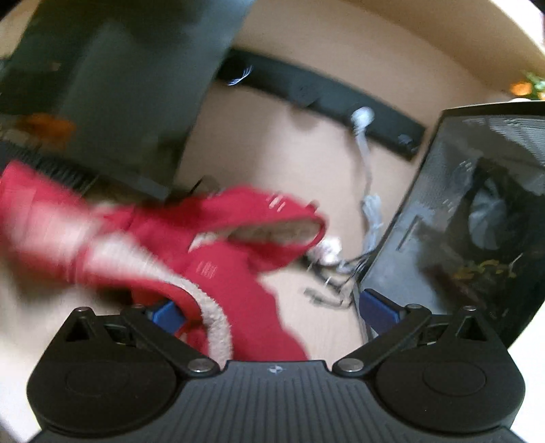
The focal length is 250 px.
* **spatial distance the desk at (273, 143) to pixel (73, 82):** 0.44m
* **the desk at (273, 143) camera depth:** 0.51m
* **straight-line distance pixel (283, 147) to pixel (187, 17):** 0.32m
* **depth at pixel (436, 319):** 0.08m
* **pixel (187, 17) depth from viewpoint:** 0.29m
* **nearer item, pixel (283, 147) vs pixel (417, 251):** pixel (417, 251)
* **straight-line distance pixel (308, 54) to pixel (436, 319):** 0.53m
